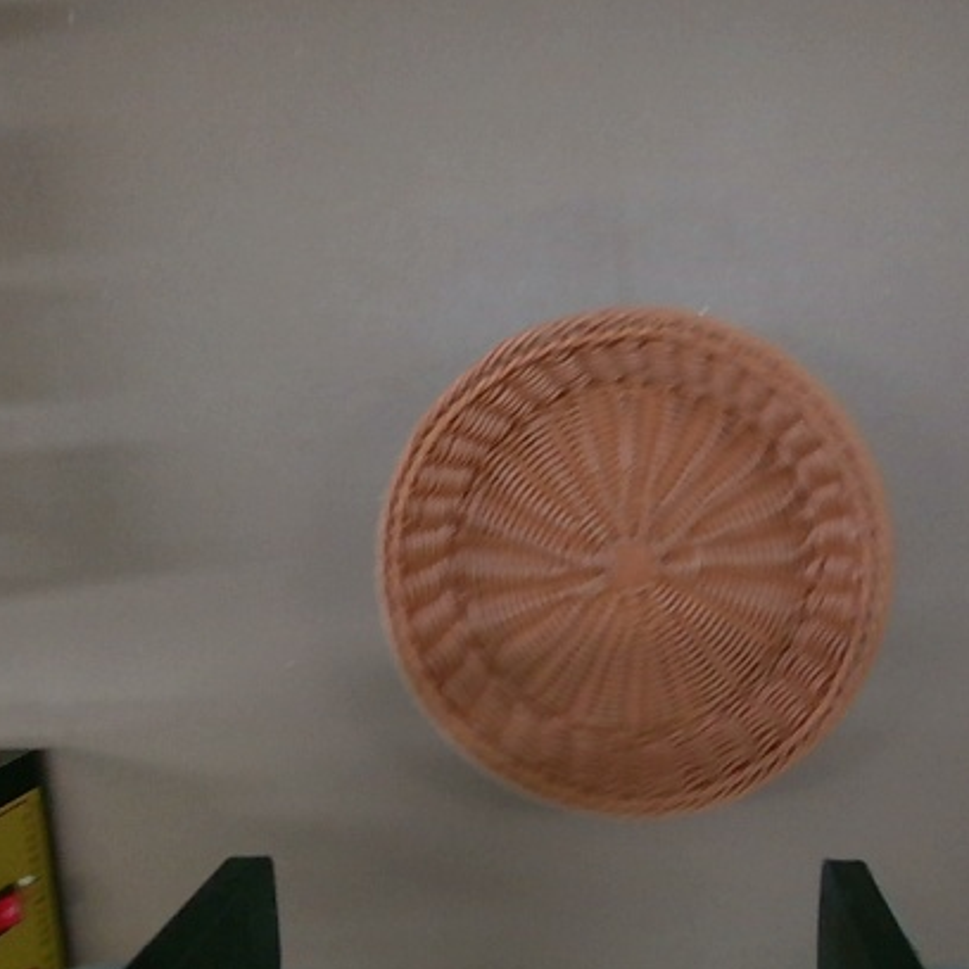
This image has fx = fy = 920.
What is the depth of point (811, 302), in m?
0.56
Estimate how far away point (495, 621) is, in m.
0.57
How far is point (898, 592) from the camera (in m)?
0.58
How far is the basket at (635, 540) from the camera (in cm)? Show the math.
Physical size ≈ 28.9 cm
Edges: (381, 561), (889, 561)
Size in pixels = 889 − 381 = 508 px
Distance from the camera = focal length × physical size / size in pixels = 920 × 28.9 / 508 = 52.3 cm
